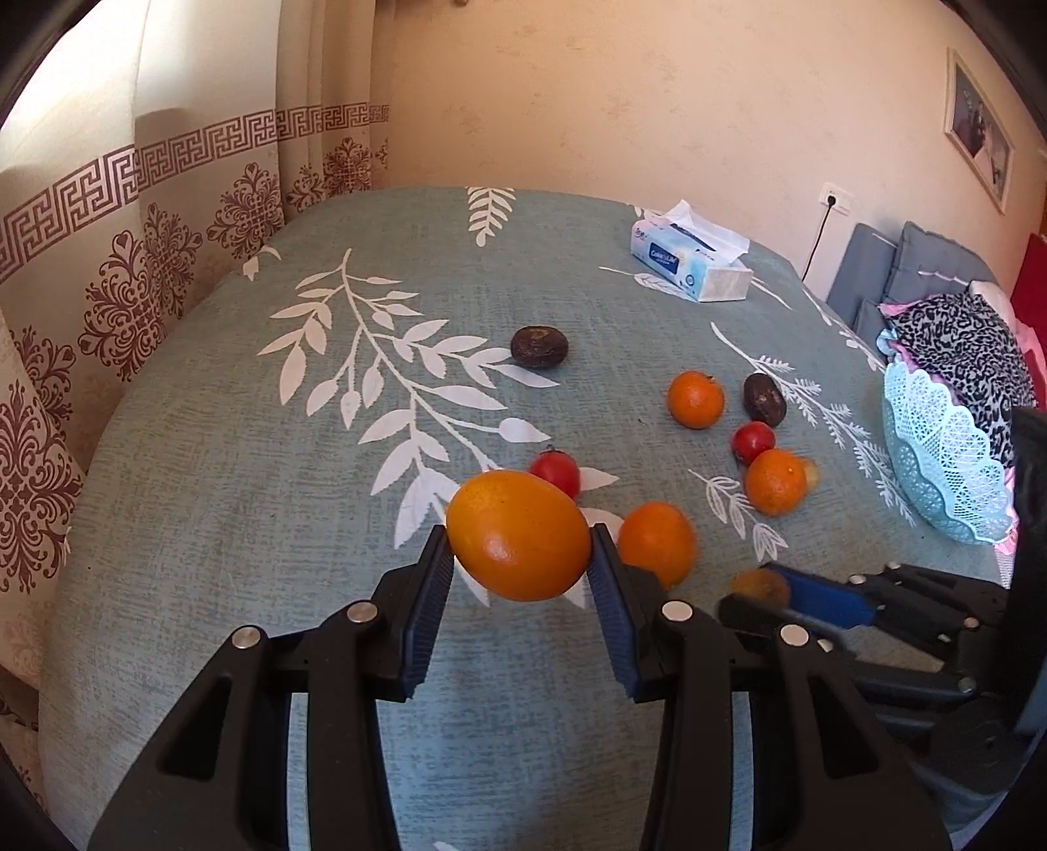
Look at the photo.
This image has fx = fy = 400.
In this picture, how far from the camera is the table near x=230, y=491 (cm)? 17.0 cm
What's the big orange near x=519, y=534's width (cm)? 4.3 cm
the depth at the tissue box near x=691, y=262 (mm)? 362 mm
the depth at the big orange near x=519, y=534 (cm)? 10.4 cm
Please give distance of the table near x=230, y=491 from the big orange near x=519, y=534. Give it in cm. 16.5 cm
